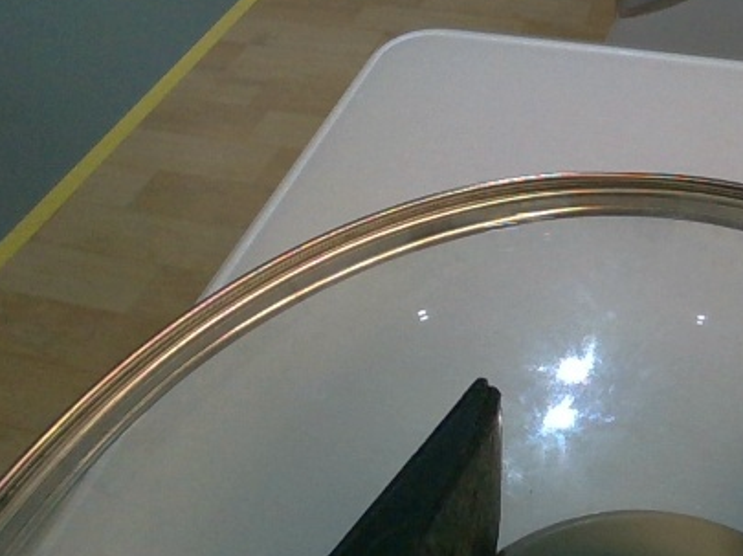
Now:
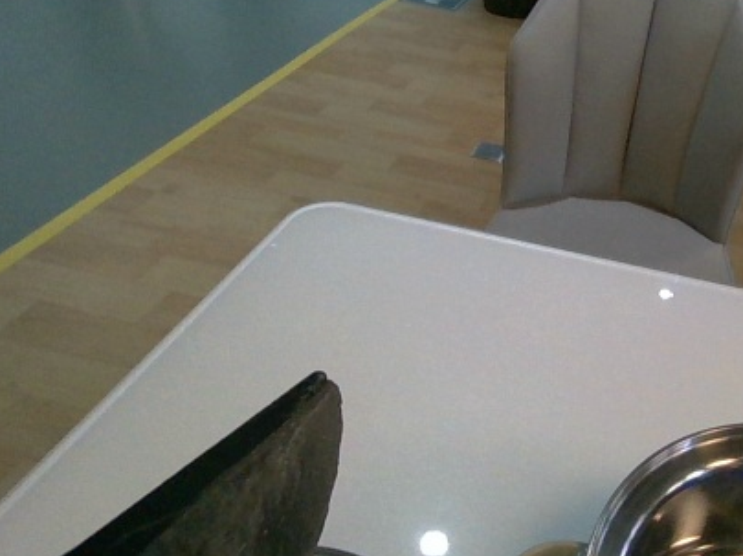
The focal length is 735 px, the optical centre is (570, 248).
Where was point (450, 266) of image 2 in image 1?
[584, 97]
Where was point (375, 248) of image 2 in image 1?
[487, 83]
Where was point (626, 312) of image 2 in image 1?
out of view
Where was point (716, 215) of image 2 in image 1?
out of view
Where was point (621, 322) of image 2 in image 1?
out of view
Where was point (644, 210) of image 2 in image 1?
out of view
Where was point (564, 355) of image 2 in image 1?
out of view
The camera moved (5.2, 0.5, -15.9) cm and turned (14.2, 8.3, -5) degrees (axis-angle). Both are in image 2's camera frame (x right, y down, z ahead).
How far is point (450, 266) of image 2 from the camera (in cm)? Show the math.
In image 1: (584, 97)
Lens distortion: small
Without the rotation = (584, 97) rotated by (-14.2, -8.3, 5) degrees = (482, 278)
Parallax in x = 482 − 450 = 32 px
Pixels from centre = 482 − 570 = -88 px
Depth = (focal length × move right − pixels from centre × move ahead) ÷ parallax = (735 × 5.2 − (-88) × (-15.9)) ÷ 32 = (3822 − 1399.2) ÷ 32 = 2422.8 ÷ 32 = 75.7 cm
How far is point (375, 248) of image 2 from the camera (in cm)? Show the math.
In image 1: (487, 83)
Lens distortion: small
Without the rotation = (487, 83) rotated by (-14.2, -8.3, 5) degrees = (387, 255)
Parallax in x = 387 − 375 = 12 px
Pixels from centre = 387 − 570 = -183 px
Depth = (focal length × move right − pixels from centre × move ahead) ÷ parallax = (735 × 5.2 − (-183) × (-15.9)) ÷ 12 = (3822 − 2909.7) ÷ 12 = 912.3 ÷ 12 = 76.0 cm
